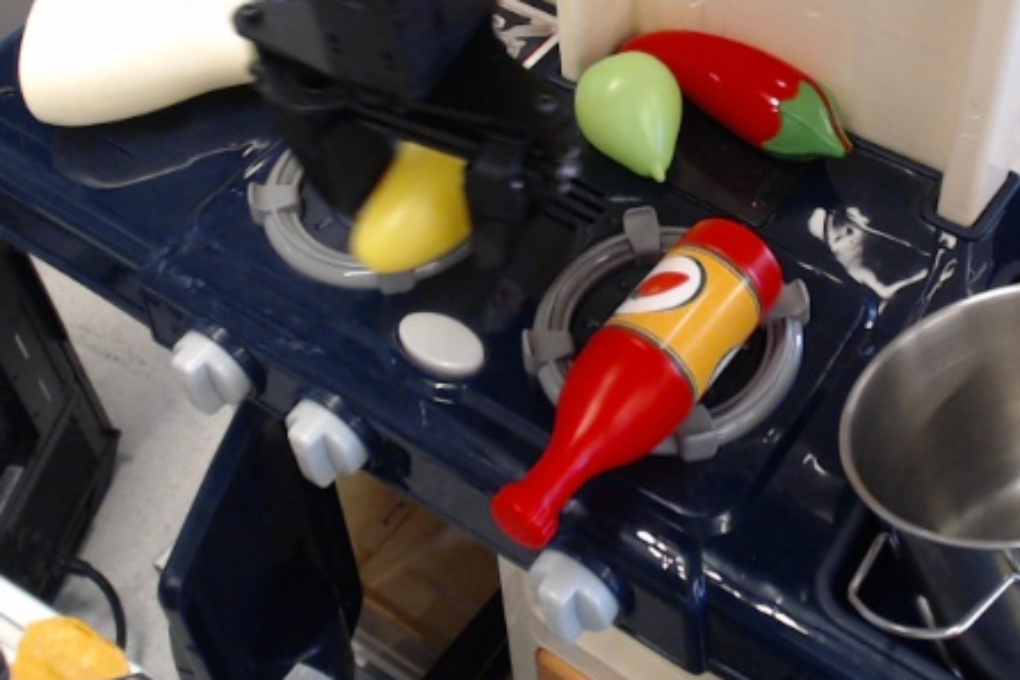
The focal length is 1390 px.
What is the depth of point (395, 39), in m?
0.35
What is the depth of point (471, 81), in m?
0.37
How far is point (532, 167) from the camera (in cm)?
37.8
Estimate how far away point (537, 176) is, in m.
0.38
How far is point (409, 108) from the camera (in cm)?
38.7
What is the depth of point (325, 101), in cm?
39.7
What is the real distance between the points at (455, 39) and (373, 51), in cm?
2.7
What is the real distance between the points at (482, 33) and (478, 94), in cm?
2.3
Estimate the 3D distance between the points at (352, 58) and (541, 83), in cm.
5.0
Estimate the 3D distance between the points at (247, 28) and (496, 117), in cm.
7.9
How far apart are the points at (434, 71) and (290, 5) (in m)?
0.05
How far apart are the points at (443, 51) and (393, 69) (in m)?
0.02
